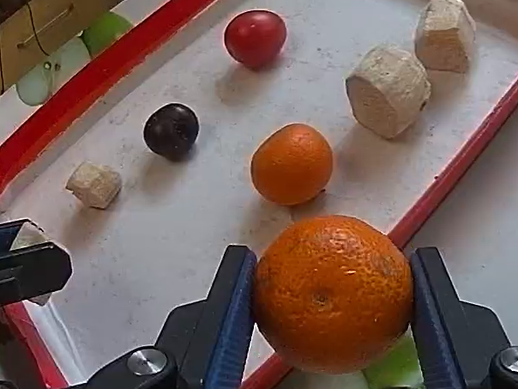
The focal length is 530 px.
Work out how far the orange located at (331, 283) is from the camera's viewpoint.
about 10 centimetres
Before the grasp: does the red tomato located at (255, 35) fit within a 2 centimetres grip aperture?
no
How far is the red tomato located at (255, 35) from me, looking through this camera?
about 28 centimetres
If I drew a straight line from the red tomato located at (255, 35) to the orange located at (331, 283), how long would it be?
about 19 centimetres
